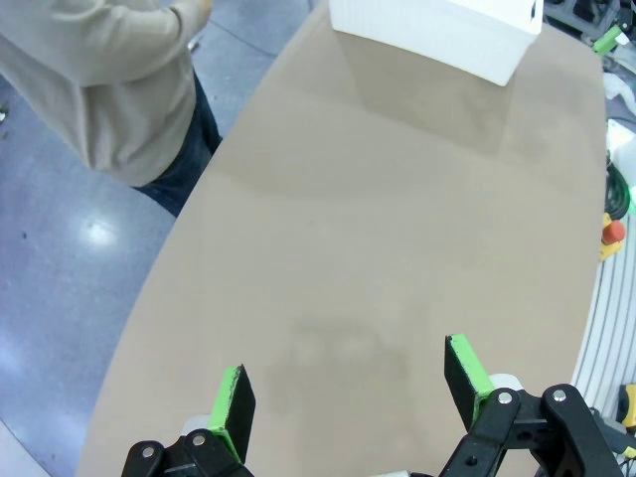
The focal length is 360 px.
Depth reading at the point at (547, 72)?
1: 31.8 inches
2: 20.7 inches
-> 2
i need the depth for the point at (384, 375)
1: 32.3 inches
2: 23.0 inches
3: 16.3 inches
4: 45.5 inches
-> 3
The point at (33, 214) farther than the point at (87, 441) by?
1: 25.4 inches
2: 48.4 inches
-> 2
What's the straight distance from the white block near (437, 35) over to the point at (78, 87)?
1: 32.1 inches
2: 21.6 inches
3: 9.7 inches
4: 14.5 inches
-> 2
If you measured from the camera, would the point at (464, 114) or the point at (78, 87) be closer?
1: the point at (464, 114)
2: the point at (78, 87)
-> 2
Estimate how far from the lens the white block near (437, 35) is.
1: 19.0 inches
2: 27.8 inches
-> 1
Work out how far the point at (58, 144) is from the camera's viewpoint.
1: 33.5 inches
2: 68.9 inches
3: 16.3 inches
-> 2
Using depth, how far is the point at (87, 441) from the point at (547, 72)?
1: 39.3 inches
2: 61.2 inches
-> 1
